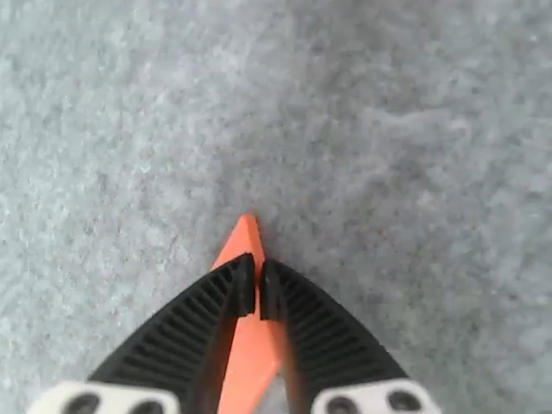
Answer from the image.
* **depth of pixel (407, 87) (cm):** 11
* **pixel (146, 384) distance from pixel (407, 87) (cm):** 10
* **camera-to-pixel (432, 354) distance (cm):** 11
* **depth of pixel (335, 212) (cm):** 12
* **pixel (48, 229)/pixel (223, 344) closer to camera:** pixel (223, 344)
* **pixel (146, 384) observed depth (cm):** 8
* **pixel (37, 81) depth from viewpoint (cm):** 15
